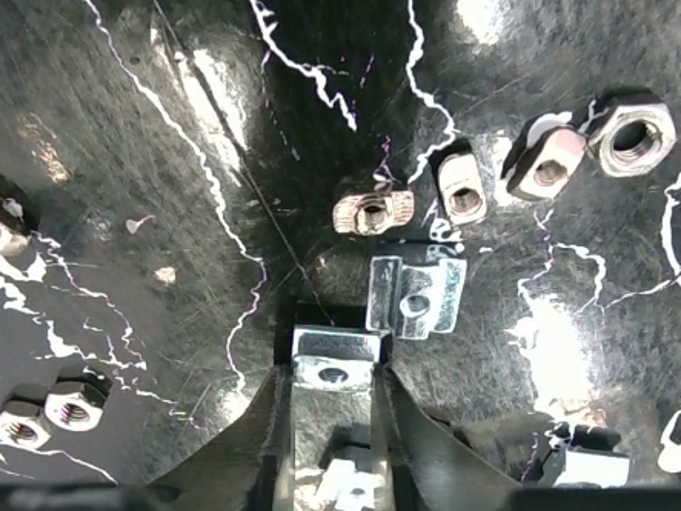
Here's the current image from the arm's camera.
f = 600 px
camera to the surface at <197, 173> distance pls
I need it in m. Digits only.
0.117
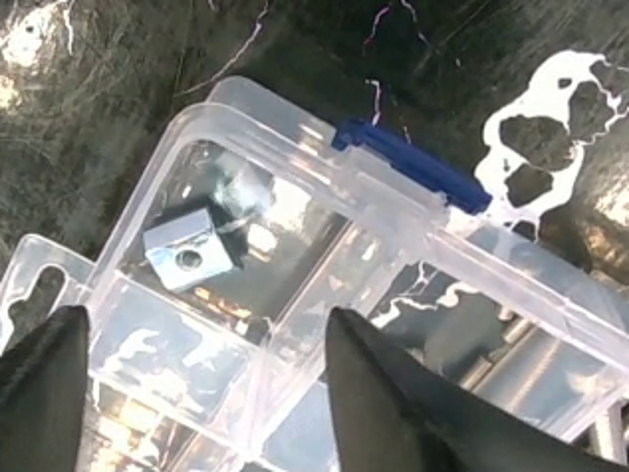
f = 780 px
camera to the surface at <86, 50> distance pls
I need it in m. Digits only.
0.173
